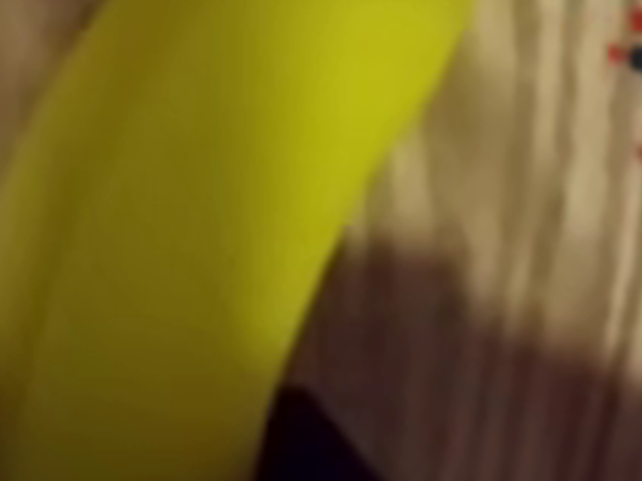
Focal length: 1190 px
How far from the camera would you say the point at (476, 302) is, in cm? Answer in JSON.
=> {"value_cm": 14.4}
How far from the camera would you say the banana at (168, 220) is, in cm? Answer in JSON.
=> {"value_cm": 10.7}
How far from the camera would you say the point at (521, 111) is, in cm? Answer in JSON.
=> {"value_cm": 14.0}
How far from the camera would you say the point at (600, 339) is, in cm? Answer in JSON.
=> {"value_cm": 14.8}
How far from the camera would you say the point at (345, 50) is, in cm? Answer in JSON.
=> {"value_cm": 11.0}
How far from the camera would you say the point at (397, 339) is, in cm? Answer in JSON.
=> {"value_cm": 14.3}
